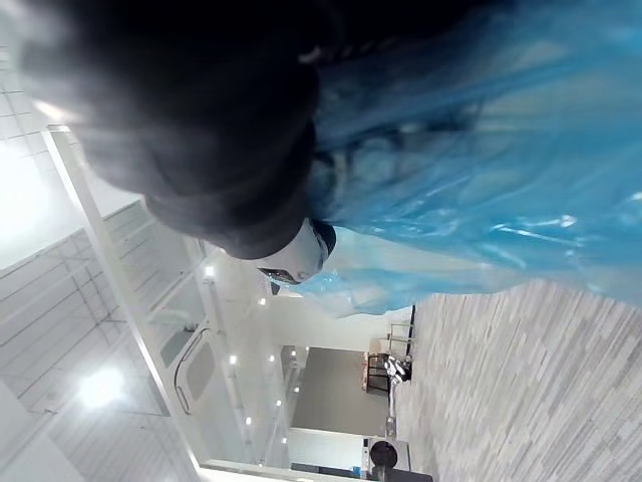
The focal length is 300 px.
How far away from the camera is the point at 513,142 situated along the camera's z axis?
0.274 feet

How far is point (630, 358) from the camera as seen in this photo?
2.810 feet

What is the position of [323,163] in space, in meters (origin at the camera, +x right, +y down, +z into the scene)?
(0.003, -0.024, 0.083)

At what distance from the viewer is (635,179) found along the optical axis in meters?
0.116

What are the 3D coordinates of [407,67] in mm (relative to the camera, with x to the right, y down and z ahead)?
(21, -40, 66)

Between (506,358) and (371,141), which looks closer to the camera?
(371,141)

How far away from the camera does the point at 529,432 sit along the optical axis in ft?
4.301

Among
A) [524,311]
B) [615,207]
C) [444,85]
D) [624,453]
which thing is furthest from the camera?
[524,311]

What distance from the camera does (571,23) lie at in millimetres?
66

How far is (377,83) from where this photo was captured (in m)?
0.068

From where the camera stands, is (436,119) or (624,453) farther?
(624,453)

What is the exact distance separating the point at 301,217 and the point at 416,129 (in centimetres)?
3.7

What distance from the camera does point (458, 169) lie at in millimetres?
89

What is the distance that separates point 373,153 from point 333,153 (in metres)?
0.011

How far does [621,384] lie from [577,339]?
20.8cm

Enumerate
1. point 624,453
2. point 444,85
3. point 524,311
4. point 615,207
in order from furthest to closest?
1. point 524,311
2. point 624,453
3. point 615,207
4. point 444,85

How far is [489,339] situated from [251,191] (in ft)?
6.686

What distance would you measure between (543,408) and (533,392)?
0.084 metres

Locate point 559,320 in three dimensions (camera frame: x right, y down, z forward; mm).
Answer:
(955, 271, 1168)

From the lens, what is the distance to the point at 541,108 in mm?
78

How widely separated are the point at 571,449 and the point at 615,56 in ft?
4.923

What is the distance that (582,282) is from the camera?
107 mm

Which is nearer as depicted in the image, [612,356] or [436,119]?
[436,119]
